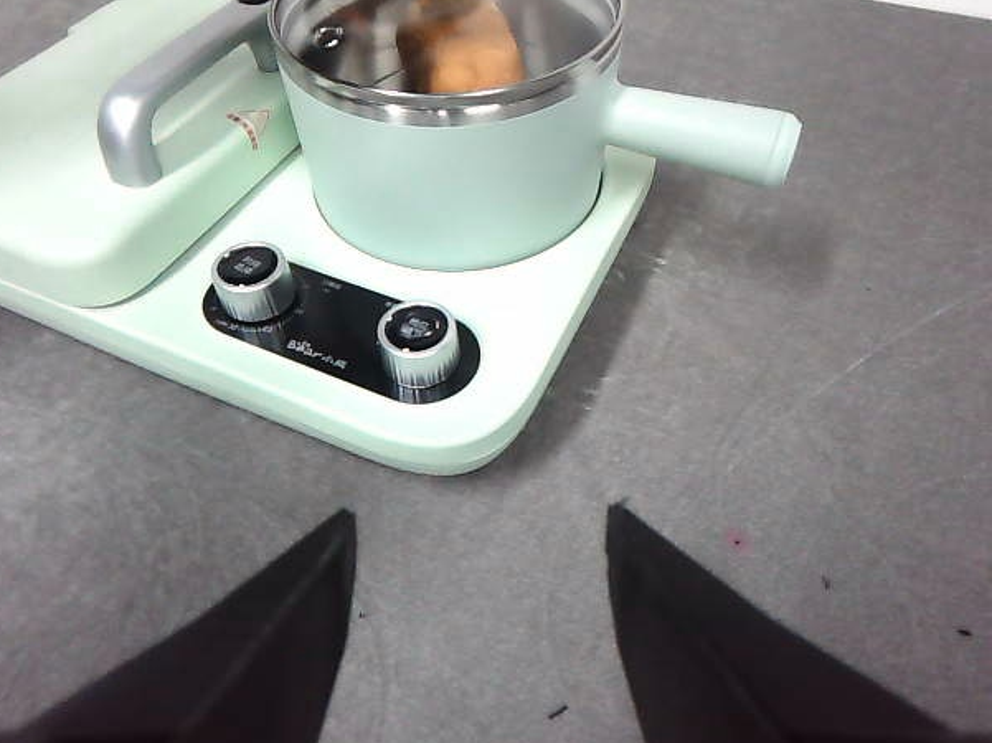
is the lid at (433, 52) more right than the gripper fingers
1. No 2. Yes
1
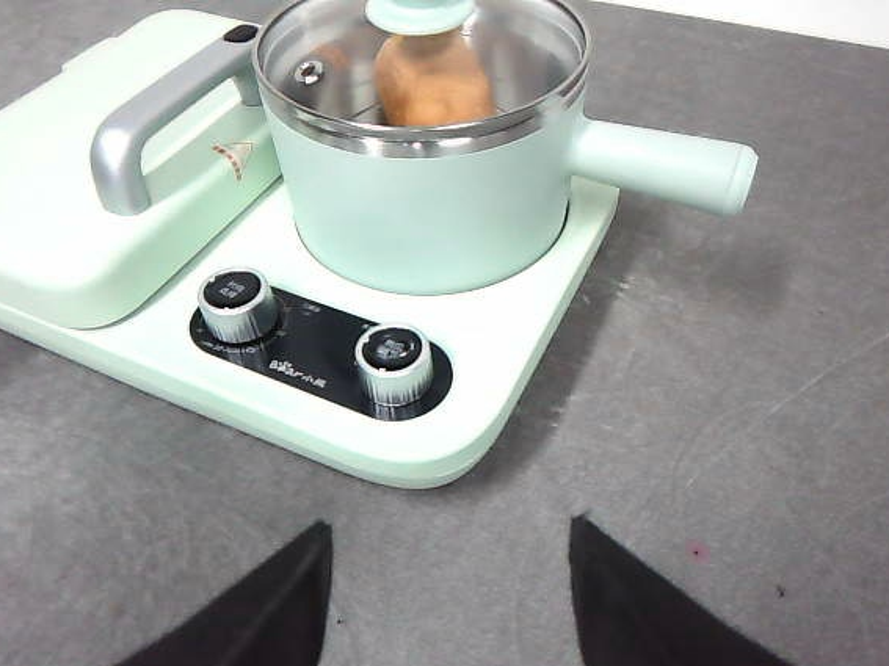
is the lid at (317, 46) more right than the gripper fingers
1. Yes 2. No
2
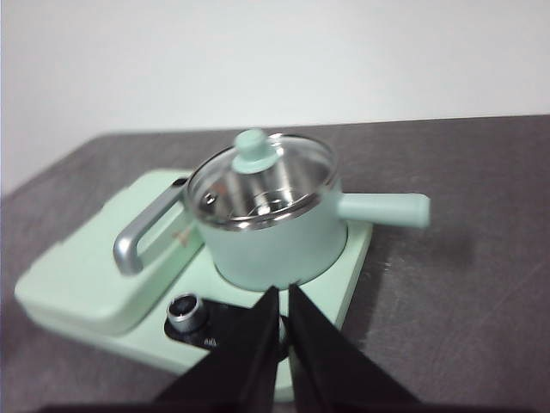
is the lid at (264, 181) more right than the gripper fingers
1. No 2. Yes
1
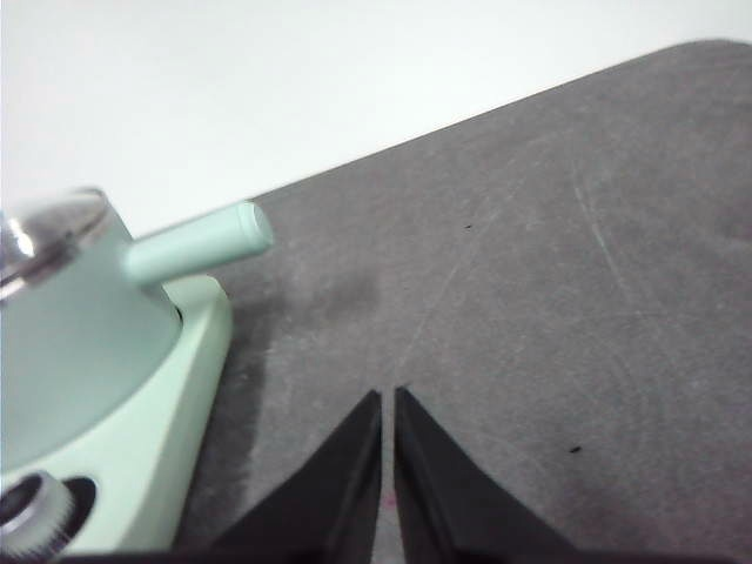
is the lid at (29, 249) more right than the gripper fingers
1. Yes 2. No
2
